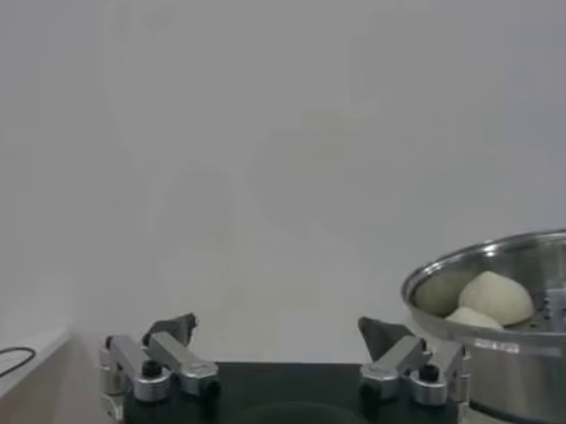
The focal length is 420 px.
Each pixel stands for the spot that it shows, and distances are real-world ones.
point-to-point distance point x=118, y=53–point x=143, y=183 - 22.4 centimetres
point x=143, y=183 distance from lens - 71.7 centimetres
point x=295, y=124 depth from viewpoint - 71.5 centimetres
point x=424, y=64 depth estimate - 70.8 centimetres
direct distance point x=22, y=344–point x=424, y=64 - 82.0 centimetres
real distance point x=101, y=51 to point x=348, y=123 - 43.6 centimetres
